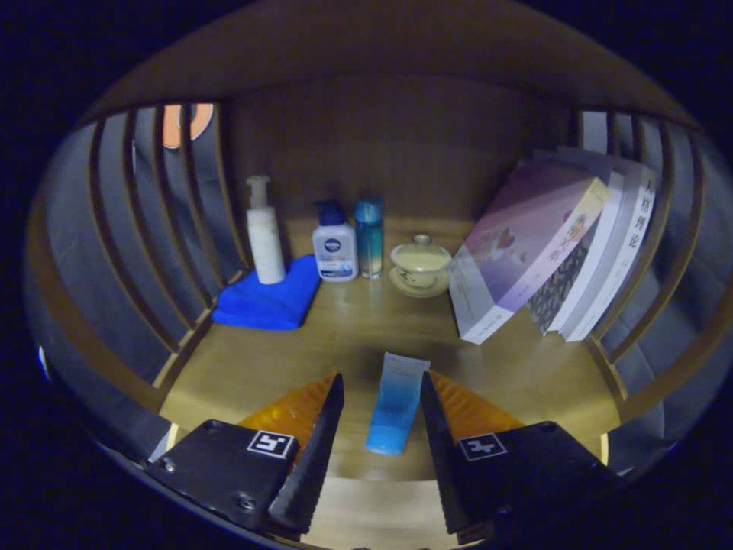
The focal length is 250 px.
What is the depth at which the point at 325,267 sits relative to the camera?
0.359m

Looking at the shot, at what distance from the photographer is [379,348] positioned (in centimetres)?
26.0

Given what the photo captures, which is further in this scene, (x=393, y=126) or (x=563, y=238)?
(x=393, y=126)

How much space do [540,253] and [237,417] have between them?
337mm

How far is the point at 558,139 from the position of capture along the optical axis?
219 mm

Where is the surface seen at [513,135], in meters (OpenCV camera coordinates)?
(0.196, -0.226, 0.240)

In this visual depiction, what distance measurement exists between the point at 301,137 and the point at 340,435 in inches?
15.76

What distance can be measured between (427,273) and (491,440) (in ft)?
0.857

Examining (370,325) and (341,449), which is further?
(370,325)

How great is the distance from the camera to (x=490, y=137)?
251 mm

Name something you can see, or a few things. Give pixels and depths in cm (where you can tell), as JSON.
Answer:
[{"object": "squat white bottle", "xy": [334, 243], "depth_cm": 33.2}, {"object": "pale lidded cup", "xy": [419, 264], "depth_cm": 30.5}, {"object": "slatted side rail", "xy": [659, 251]}, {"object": "wooden countertop", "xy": [353, 337], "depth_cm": 27.8}, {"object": "folded blue cloth", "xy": [269, 300], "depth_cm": 30.6}, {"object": "white pump bottle", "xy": [263, 230], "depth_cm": 32.5}]

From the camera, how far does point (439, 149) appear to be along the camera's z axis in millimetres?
276

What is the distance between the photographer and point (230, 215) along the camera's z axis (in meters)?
0.335

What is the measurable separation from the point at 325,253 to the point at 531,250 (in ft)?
0.853

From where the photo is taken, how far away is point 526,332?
9.97 inches

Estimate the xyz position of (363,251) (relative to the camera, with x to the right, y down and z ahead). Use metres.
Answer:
(-0.005, -0.039, 0.357)

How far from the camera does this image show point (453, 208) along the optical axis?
325mm

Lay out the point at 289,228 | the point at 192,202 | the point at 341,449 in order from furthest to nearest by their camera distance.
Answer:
1. the point at 289,228
2. the point at 192,202
3. the point at 341,449
